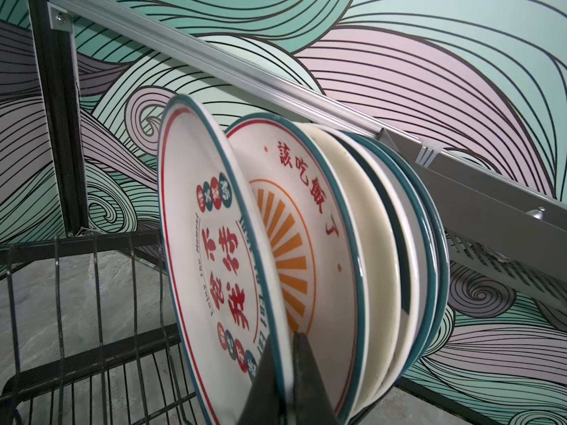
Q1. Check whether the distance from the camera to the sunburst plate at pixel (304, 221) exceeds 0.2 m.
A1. No

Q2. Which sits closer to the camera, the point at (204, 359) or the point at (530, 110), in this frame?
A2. The point at (204, 359)

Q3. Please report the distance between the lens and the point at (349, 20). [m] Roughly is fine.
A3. 0.28 m

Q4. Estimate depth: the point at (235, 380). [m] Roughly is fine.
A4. 0.16 m

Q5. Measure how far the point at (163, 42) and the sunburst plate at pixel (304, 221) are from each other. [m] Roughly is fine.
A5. 0.34 m

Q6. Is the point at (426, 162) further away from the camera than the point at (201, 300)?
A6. Yes

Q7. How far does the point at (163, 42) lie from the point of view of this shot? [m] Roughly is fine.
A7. 0.32 m

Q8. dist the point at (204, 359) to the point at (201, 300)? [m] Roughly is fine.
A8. 0.04 m

